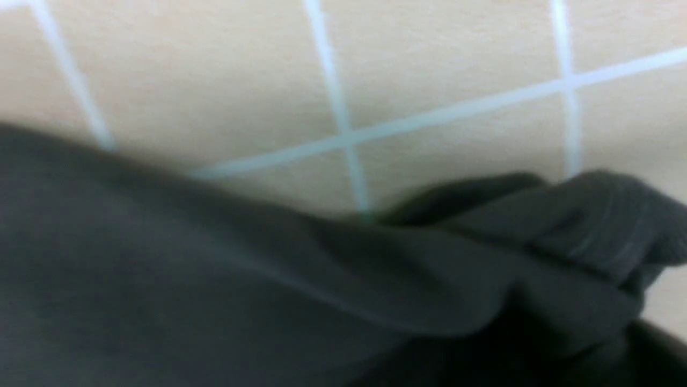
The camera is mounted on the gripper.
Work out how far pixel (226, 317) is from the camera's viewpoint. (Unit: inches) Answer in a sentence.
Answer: The z-distance from the camera to pixel (226, 317) is 4.1 inches.
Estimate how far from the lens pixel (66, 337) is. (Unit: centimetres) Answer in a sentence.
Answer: In camera coordinates, pixel (66, 337) has a depth of 10.1 centimetres.
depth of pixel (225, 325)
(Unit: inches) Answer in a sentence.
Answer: From the viewpoint of this photo, pixel (225, 325) is 4.1 inches away.
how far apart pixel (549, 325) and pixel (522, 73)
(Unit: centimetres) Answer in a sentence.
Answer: Pixel (549, 325) and pixel (522, 73) are 5.1 centimetres apart.
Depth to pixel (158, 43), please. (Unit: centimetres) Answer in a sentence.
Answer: From the viewpoint of this photo, pixel (158, 43) is 8.8 centimetres away.
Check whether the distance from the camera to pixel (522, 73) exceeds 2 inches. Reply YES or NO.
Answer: YES
